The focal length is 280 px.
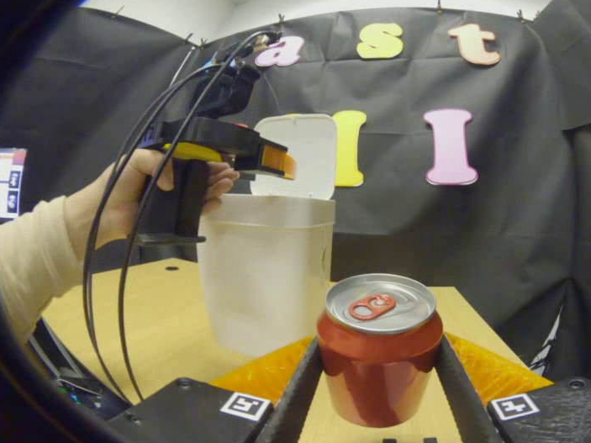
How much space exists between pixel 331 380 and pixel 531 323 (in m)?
0.922

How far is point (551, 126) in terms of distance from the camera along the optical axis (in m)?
0.529

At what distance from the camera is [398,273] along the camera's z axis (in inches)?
32.15

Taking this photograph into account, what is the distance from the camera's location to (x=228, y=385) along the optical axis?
0.285ft

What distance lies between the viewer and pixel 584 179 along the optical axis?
433 millimetres

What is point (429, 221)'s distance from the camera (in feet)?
2.489

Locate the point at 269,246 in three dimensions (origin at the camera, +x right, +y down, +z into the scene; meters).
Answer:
(-0.037, 0.039, 0.371)

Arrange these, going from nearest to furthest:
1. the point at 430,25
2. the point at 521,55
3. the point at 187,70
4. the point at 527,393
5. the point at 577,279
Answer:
1. the point at 527,393
2. the point at 577,279
3. the point at 521,55
4. the point at 430,25
5. the point at 187,70

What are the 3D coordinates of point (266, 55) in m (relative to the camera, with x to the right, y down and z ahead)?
(-0.214, -0.861, 1.049)

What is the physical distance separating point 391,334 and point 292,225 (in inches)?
10.68

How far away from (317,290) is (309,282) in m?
0.044

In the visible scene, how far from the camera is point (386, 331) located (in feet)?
0.319

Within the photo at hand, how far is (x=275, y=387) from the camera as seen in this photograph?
8.8 centimetres

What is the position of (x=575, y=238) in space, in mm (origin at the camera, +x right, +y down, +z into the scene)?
(827, 63, 481)

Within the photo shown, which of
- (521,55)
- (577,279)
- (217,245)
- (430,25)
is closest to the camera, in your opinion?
(217,245)

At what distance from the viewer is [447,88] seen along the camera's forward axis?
2.376 feet

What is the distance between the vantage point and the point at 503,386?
5.8 centimetres

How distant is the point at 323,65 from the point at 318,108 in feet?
0.807

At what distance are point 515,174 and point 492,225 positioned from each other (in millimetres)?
211

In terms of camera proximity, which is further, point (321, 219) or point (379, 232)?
point (379, 232)

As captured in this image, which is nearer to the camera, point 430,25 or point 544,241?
point 544,241

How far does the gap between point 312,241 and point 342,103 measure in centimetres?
73.7

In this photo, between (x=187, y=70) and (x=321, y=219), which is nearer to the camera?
(x=321, y=219)
